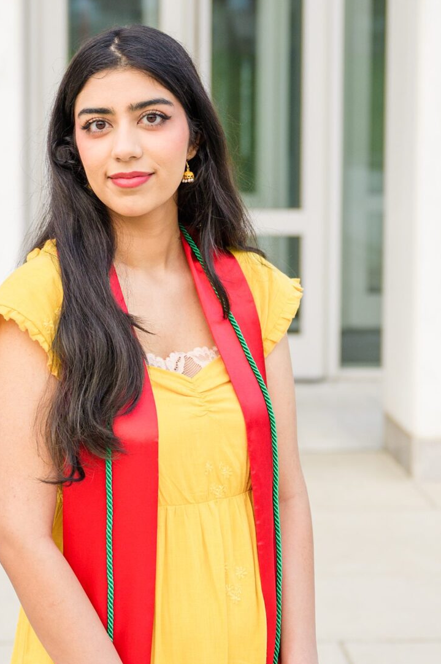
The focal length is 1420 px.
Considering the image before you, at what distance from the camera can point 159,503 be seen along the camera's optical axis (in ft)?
6.63

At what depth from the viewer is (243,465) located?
6.85 ft

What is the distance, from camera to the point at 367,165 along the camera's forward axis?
10179mm

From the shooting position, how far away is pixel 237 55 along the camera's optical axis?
32.9ft

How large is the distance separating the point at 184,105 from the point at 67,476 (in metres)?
0.59

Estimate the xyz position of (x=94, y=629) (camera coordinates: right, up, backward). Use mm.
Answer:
(-169, -398, -1913)

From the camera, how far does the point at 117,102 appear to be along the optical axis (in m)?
2.03

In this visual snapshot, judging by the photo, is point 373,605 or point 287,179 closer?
point 373,605

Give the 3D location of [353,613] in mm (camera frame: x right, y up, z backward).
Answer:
(473, -1004, -5159)

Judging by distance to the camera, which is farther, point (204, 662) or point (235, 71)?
point (235, 71)

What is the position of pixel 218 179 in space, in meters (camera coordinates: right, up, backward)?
(0.00, 0.24, -2.25)

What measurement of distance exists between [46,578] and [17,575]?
0.18 feet

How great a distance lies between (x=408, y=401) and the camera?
7.18 metres

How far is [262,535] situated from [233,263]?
419 mm

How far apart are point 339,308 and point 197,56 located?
2.04 m

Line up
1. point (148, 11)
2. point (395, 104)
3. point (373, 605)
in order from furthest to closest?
point (148, 11)
point (395, 104)
point (373, 605)

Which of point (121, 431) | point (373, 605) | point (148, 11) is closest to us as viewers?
point (121, 431)

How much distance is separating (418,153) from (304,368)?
3.45 m

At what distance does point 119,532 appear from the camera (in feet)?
6.45

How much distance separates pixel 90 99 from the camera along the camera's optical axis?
80.4 inches

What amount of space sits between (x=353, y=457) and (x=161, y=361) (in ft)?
18.4

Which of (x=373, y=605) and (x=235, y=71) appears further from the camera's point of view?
(x=235, y=71)

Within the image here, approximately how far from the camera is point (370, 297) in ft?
33.9
